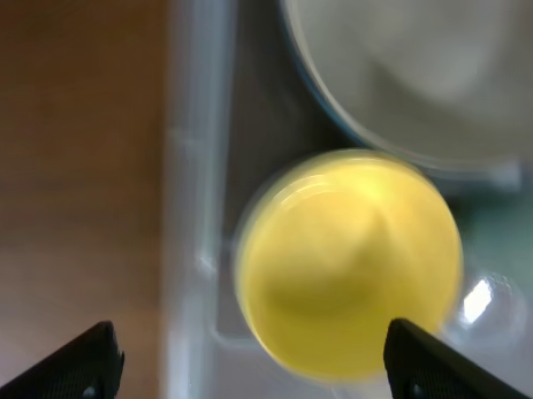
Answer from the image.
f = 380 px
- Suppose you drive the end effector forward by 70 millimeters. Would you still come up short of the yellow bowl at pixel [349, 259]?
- Yes
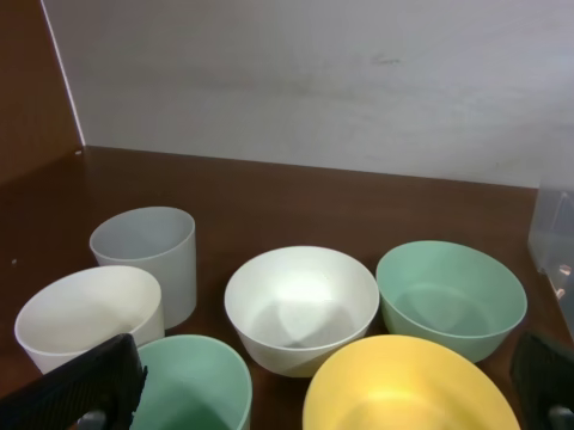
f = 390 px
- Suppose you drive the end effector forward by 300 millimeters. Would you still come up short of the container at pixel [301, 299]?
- No
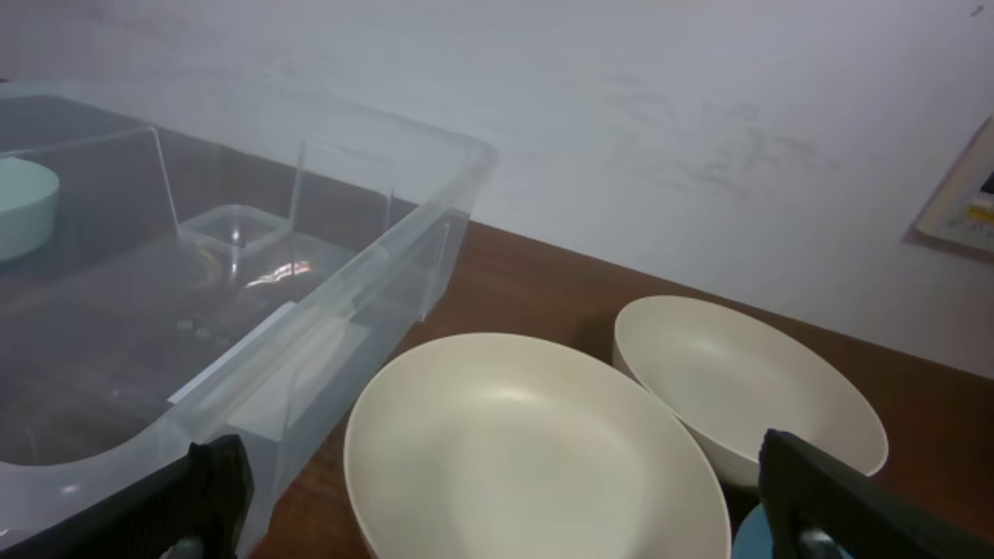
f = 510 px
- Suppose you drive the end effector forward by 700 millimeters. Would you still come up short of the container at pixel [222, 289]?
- No
